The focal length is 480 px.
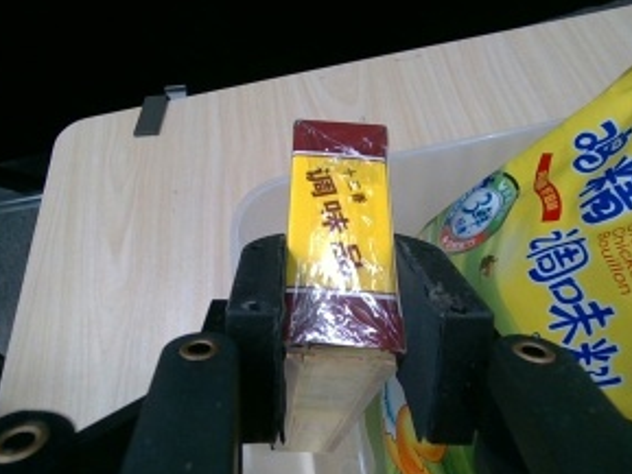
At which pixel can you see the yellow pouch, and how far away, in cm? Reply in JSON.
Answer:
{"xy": [593, 247], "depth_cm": 15.0}

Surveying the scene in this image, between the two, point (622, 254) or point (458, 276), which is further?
point (622, 254)

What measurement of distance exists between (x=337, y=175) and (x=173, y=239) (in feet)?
0.772

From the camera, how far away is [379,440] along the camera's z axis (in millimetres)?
206

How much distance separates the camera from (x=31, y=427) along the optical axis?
54 millimetres

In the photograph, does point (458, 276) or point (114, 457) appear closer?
point (114, 457)

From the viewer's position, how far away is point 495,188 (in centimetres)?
20.8

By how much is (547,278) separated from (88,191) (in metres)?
0.322

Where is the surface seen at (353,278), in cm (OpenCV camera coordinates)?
(0.7, 0.8, 9.2)

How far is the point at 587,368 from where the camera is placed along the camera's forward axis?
13.6 cm

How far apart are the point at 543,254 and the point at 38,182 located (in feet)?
4.356

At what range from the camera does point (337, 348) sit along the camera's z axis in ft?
0.274

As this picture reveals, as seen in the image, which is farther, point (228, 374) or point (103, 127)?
point (103, 127)

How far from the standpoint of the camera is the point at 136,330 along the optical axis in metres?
0.290

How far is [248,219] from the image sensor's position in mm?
218

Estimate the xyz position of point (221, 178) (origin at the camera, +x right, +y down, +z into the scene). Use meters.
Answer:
(-0.070, -0.043, 0.347)

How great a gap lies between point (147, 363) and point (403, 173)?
18.3 centimetres

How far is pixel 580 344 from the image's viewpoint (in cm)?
14.3
